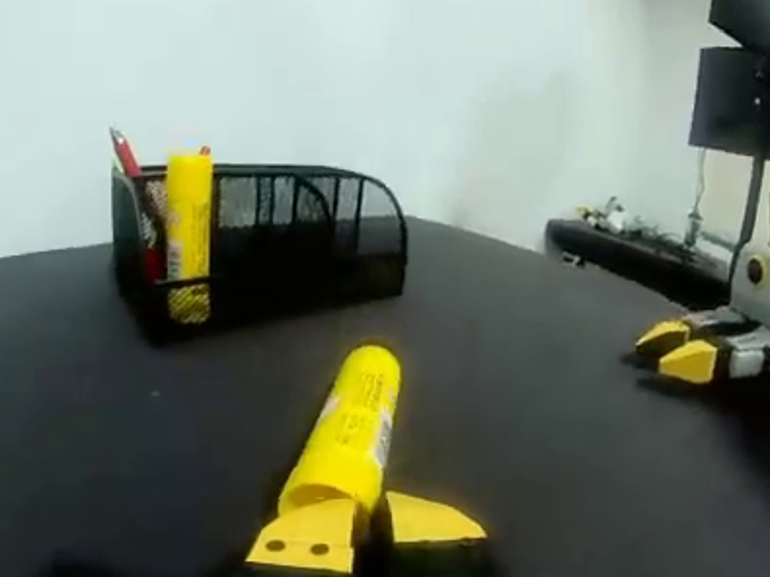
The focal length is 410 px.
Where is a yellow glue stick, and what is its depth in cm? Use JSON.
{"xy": [347, 447], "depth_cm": 13.4}
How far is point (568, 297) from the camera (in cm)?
44.3
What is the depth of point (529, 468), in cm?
17.2
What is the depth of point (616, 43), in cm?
113.7
